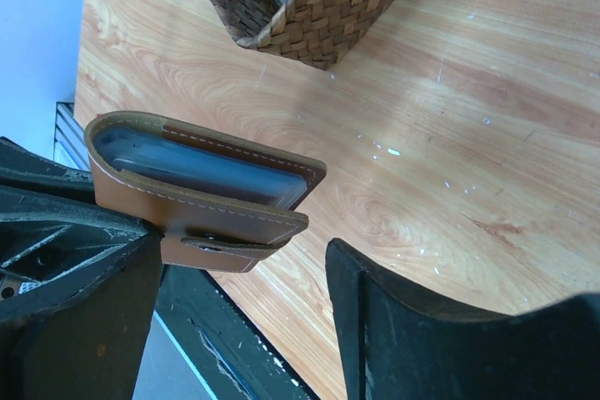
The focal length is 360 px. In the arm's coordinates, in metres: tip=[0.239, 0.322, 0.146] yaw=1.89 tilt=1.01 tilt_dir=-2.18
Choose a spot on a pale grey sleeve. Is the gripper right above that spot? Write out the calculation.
Pale grey sleeve: pixel (191, 166)
Spot straight below the gripper: (243, 241)
Offset right in the picture ≈ 0.007 m, after correcting for the viewing angle (in raw pixels, the point is left of the landing spot)
Offset up in the picture ≈ 0.033 m
Picture right, in the arm's axes = (cos(yaw), sin(yaw)) = (cos(1.89), sin(1.89)) = (-0.314, 0.949)
Picture up, in the arm's axes = (-sin(yaw), cos(yaw)) = (-0.949, -0.314)
Move = offset right × picture right + offset up × picture up = 0.007 × (-0.314, 0.949) + 0.033 × (-0.949, -0.314) = (-0.034, -0.004) m
New position = tip + move = (0.239, 0.322) + (-0.034, -0.004) = (0.205, 0.318) m
Length of the move = √((-0.034)² + (-0.004)²) = 0.034 m
Lined up (within 0.02 m)? 0.034 ≥ 0.02, so no
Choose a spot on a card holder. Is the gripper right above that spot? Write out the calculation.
Card holder: pixel (199, 208)
Spot straight below the gripper: (243, 241)
Offset right in the picture ≈ 0.006 m, after correcting for the viewing angle (in raw pixels, the point is left of the landing spot)
Offset up in the picture ≈ 0.018 m
Picture right, in the arm's axes = (cos(yaw), sin(yaw)) = (cos(1.89), sin(1.89)) = (-0.314, 0.949)
Picture up, in the arm's axes = (-sin(yaw), cos(yaw)) = (-0.949, -0.314)
Move = offset right × picture right + offset up × picture up = 0.006 × (-0.314, 0.949) + 0.018 × (-0.949, -0.314) = (-0.019, 0.000) m
New position = tip + move = (0.239, 0.322) + (-0.019, 0.000) = (0.220, 0.322) m
Length of the move = √((-0.019)² + 0.000²) = 0.019 m
Lined up (within 0.02 m)? 0.019 < 0.02, so yes
